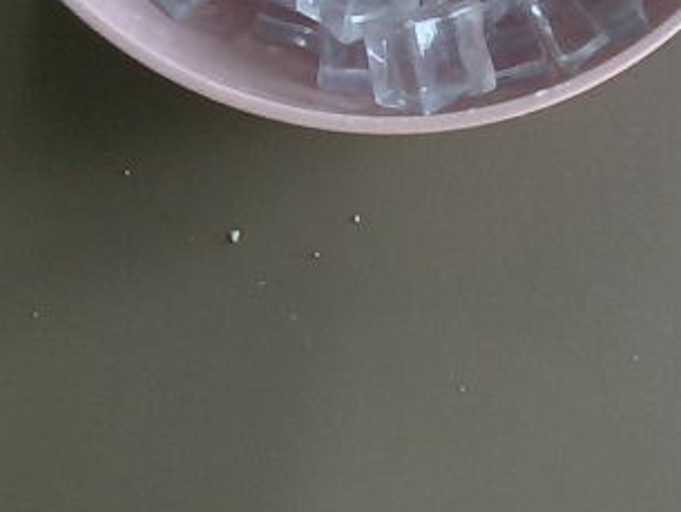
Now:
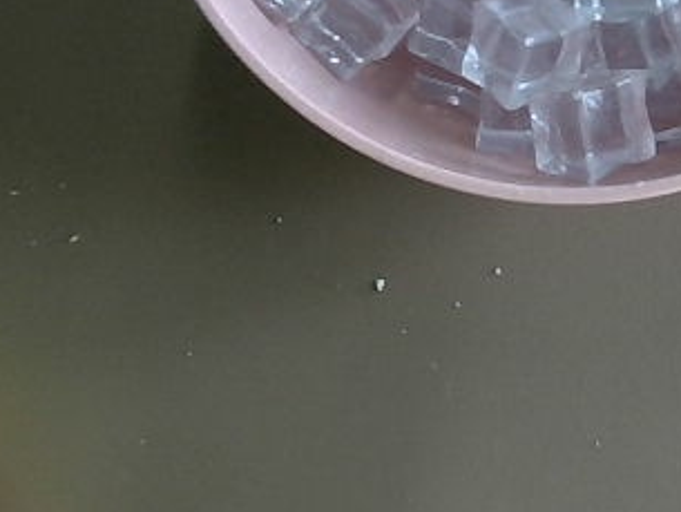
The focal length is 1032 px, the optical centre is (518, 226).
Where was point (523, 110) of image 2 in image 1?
[359, 44]
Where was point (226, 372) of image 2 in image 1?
[77, 332]
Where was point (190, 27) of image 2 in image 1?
out of view
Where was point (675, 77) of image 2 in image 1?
[516, 9]
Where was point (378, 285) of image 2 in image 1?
[233, 236]
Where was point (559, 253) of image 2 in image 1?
[419, 199]
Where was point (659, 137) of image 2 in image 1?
[504, 72]
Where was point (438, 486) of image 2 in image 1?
[303, 439]
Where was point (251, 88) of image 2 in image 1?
[93, 36]
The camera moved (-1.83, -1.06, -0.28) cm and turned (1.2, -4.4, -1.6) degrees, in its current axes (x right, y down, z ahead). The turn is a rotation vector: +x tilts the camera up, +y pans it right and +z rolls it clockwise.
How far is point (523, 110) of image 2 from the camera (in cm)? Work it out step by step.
In image 1: (359, 44)
Lens distortion: small
With the camera's turn undone = (359, 44) rotated by (-1.2, 4.4, 1.6) degrees = (445, 64)
Parallax in x = 445 − 523 = -78 px
Pixels from centre = 445 − 518 = -73 px
Depth = (focal length × move right − pixels from centre × move ahead) / parallax = (1032 × (-1.83) − (-73) × (-0.28)) / (-78) = (-1888.56 − 20.44) / (-78) = -1909 / (-78) = 24.5 cm
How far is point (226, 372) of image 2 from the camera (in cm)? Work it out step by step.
In image 1: (77, 332)
Lens distortion: small
With the camera's turn undone = (77, 332) rotated by (-1.2, 4.4, 1.6) degrees = (164, 340)
Parallax in x = 164 − 226 = -62 px
Pixels from centre = 164 − 518 = -354 px
Depth = (focal length × move right − pixels from centre × move ahead) / parallax = (1032 × (-1.83) − (-354) × (-0.28)) / (-62) = (-1888.56 − 99.12) / (-62) = -1987.68 / (-62) = 32.1 cm
